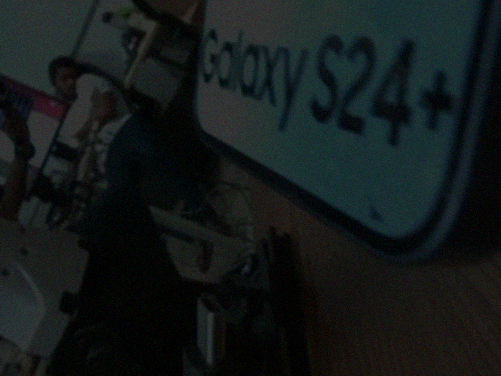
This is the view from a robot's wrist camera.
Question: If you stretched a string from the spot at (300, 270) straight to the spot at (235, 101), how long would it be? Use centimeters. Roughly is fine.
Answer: 45

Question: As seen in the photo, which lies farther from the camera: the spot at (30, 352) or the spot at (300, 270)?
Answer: spot at (300, 270)

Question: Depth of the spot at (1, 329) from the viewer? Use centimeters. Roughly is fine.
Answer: 39

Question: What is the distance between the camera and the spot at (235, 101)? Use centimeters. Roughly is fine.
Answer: 9

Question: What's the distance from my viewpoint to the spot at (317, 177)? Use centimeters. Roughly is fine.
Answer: 7

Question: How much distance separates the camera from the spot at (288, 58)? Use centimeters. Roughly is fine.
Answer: 8

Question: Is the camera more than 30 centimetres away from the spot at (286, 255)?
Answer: yes

